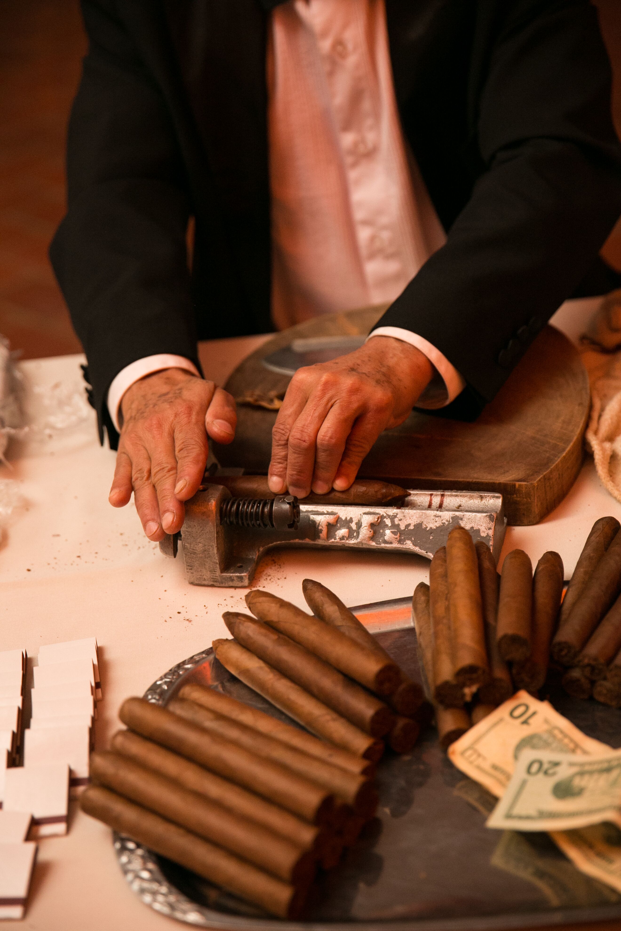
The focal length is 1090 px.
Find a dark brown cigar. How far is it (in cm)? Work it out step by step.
Position in the image: (194, 853)
Edges: (82, 795), (302, 909)
Size in pixels = sqrt((302 - 82)**2 + (909 - 795)**2) = 248 px
True size ~ 15.2 cm
Distance from the camera = focal length * true size / size in pixels = 1090 * 15.2 / 248 = 66.8 cm
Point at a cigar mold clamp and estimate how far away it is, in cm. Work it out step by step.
Position in the image: (330, 527)
Edges: (162, 541), (503, 516)
Size in pixels = sqrt((503 - 162)**2 + (541 - 516)**2) = 342 px
True size ~ 28.3 cm
Distance from the camera = focal length * true size / size in pixels = 1090 * 28.3 / 342 = 90.2 cm
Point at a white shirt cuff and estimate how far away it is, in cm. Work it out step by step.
Position in the image: (440, 364)
Edges: (395, 327), (453, 400)
Size in pixels = sqrt((453 - 395)**2 + (400 - 327)**2) = 93 px
True size ~ 8.7 cm
Distance from the camera = focal length * true size / size in pixels = 1090 * 8.7 / 93 = 102.0 cm
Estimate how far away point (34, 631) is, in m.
0.896
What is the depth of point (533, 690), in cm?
75.1
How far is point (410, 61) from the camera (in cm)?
118.3
